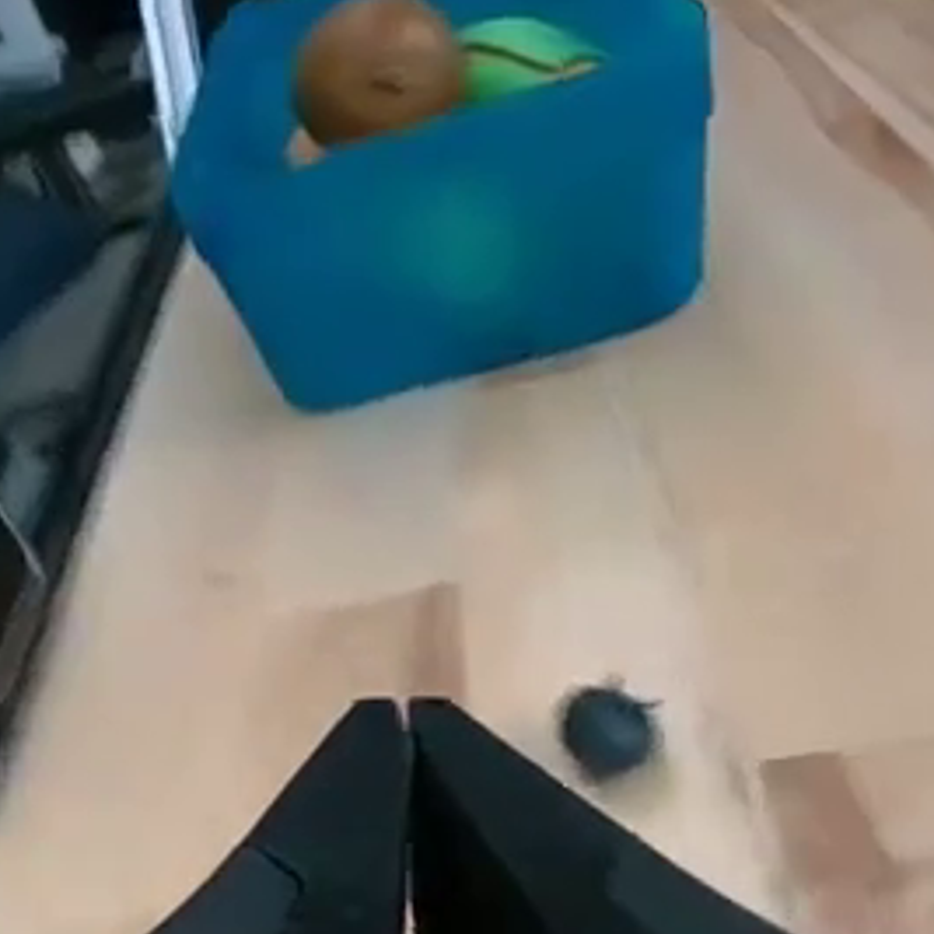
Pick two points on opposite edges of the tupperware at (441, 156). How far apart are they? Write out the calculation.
True size ≈ 12.0 cm
Edges: (178, 223), (711, 88)
Size in the image = sqrt((711 - 178)^2 + (223 - 88)^2) = 550 px
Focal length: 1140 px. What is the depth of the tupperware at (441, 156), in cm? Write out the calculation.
Depth = focal length * true size / size in the image = 1140 * 12.0 / 550 = 24.9 cm
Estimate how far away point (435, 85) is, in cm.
31.4
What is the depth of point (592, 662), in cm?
20.1
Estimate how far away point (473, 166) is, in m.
0.248
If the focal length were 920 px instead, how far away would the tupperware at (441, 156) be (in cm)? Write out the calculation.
Depth = focal length * true size / size in the image = 920 * 12.0 / 550 = 20.1 cm
